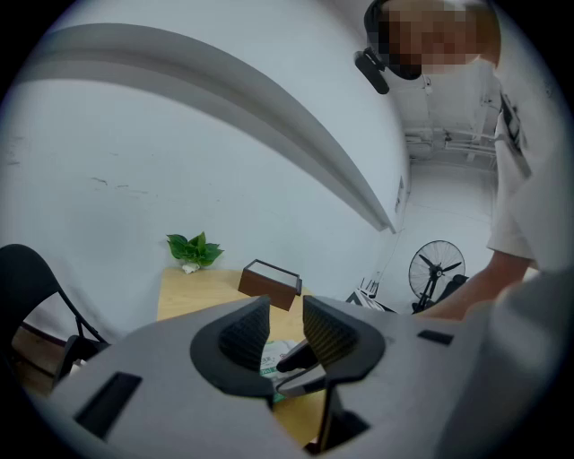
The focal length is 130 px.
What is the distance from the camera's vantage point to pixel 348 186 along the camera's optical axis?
1.032 meters

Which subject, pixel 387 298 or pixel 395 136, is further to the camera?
pixel 387 298

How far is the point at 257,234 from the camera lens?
646mm

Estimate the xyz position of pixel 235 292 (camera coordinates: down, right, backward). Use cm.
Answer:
(23.1, -18.7, -44.8)

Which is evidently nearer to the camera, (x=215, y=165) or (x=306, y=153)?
(x=215, y=165)

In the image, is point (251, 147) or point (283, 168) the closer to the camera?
point (251, 147)

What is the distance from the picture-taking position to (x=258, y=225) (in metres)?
0.638

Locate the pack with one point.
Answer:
(275, 359)

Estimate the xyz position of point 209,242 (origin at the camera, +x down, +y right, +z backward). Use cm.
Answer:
(5.5, -32.3, -51.8)

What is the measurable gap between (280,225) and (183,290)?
0.518m

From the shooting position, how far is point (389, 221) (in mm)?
1676

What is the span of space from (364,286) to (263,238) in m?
2.122

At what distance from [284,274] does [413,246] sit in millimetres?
2717

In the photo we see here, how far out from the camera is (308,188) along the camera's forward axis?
77.4 centimetres

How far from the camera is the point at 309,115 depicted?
46.7 cm

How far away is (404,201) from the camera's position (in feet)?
6.986

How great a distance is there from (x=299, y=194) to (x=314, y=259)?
501mm

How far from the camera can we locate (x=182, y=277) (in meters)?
0.406
